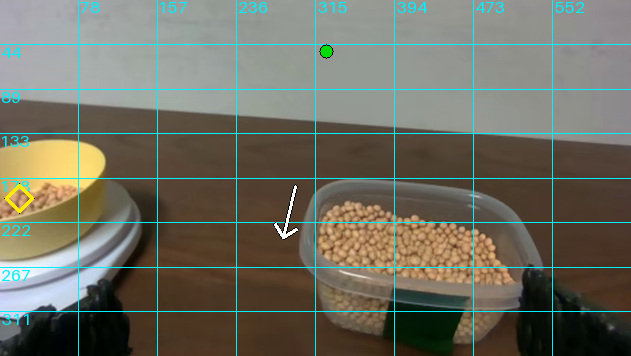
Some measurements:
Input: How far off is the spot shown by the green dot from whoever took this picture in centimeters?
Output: 56 centimeters
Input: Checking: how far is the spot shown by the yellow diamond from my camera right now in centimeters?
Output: 33 centimeters
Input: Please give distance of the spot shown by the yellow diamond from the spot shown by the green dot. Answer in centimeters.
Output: 40 centimeters
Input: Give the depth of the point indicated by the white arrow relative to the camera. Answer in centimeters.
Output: 38 centimeters
